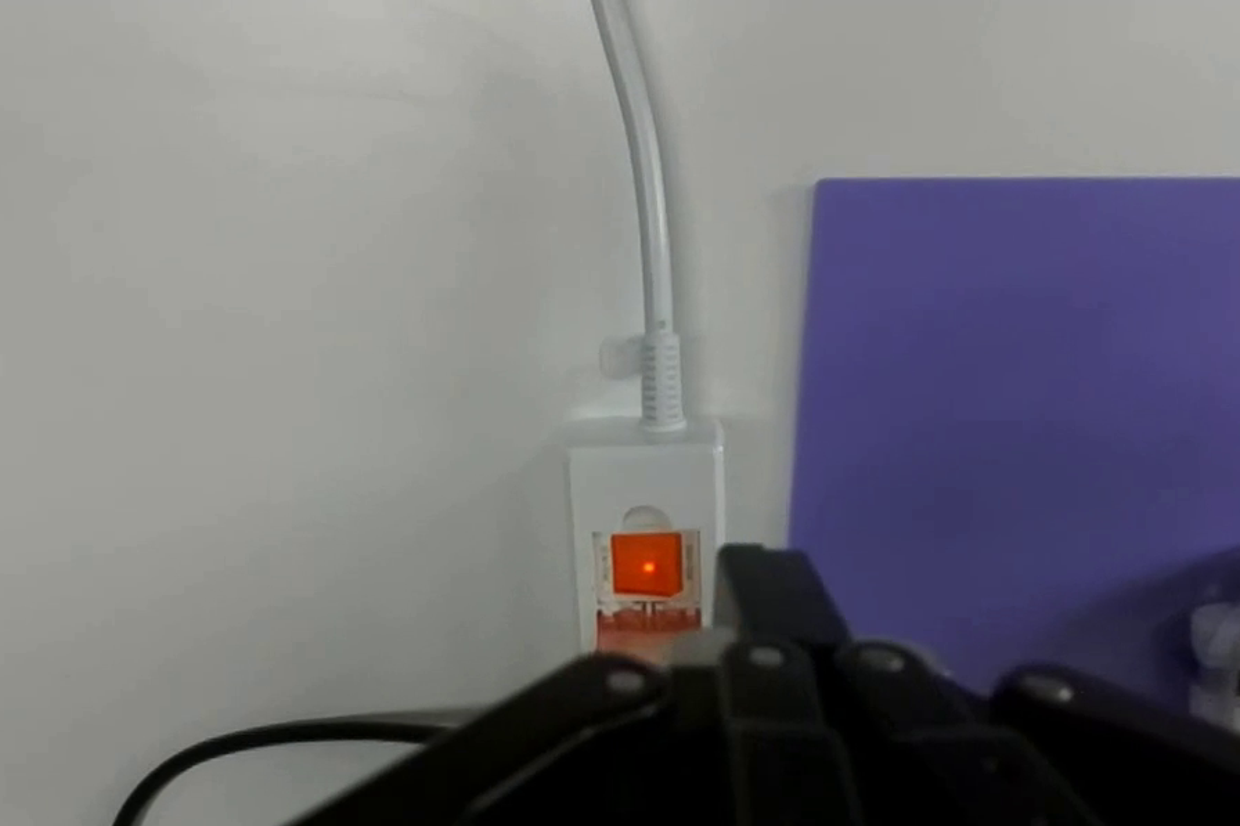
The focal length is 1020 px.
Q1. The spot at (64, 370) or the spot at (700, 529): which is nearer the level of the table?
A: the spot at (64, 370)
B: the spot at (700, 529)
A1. A

